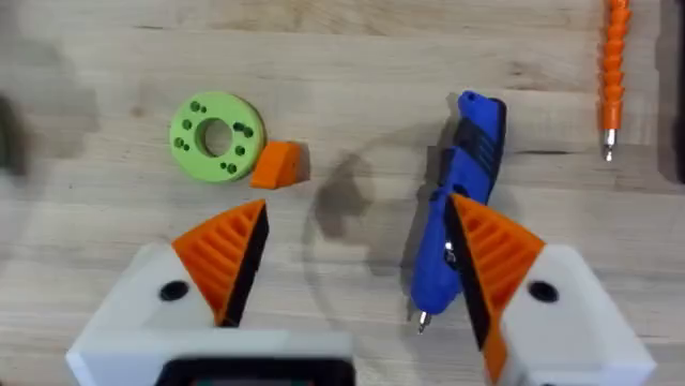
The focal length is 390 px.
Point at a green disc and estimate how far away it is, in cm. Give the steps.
Position in the image: (215, 105)
Endpoints: (169, 137), (263, 137)
Size in the image = 263 - 169 = 94 px
Physical size ≈ 9.1 cm
Depth = focal length · physical size / size in the image = 390 · 9.1 / 94 = 37.8 cm
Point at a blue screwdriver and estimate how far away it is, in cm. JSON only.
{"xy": [472, 159], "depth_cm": 34.4}
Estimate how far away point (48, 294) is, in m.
0.416
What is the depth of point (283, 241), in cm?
39.7
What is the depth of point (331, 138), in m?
0.388
